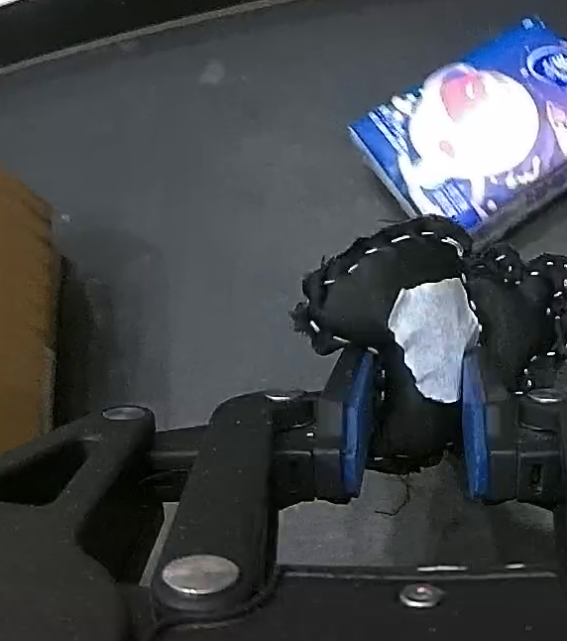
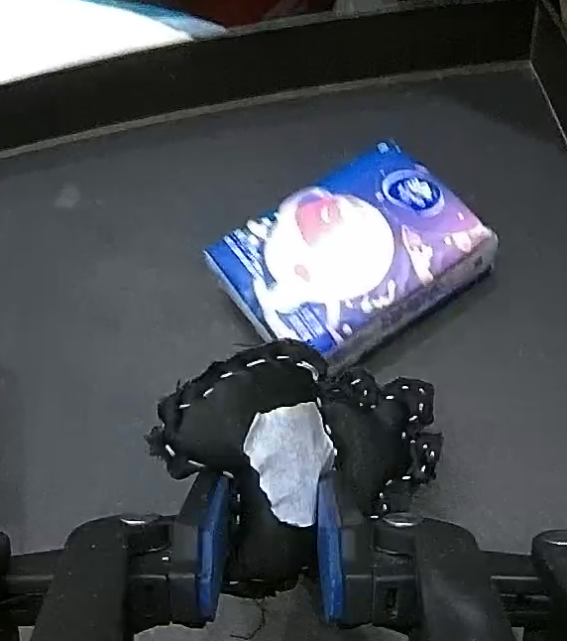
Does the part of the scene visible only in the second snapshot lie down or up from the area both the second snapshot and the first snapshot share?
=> Up.
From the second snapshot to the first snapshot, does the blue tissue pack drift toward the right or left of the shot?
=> Right.
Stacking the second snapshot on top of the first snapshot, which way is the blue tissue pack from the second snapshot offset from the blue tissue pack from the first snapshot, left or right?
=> Left.
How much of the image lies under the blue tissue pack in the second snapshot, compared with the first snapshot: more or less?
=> Less.
